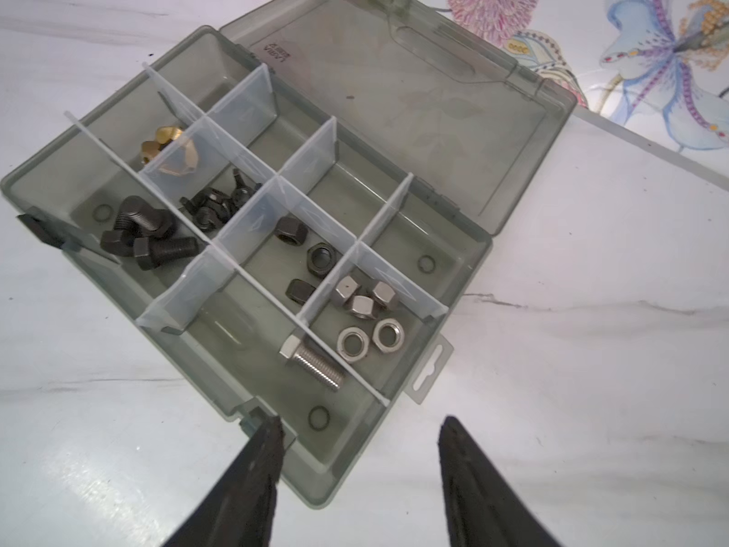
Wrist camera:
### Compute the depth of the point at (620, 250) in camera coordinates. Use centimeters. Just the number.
28.9

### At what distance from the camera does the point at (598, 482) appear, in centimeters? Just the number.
23.5

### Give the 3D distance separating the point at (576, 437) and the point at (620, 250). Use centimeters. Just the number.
16.5

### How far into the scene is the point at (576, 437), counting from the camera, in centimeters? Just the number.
24.2

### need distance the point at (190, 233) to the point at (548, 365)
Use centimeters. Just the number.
30.8

